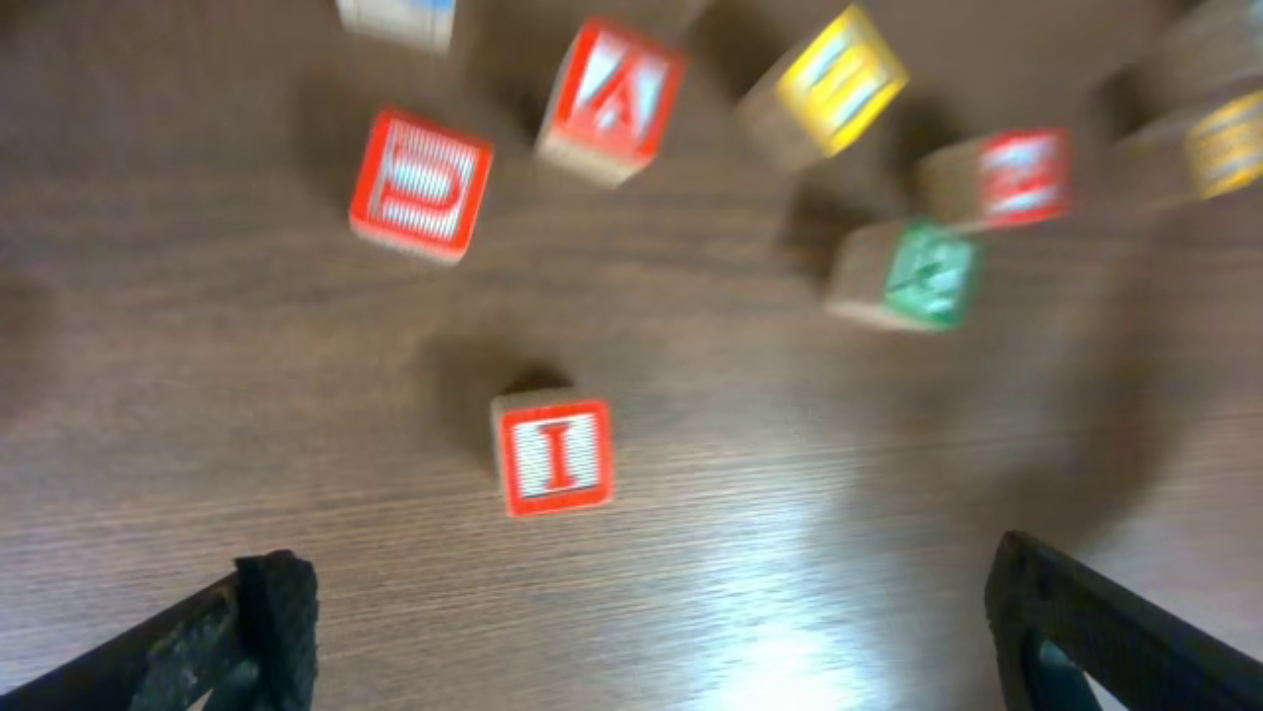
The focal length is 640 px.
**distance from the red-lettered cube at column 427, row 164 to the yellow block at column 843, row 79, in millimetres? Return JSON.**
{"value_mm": 128}

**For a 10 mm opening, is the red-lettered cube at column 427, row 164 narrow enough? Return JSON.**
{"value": false}

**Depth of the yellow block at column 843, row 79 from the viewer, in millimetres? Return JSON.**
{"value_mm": 198}

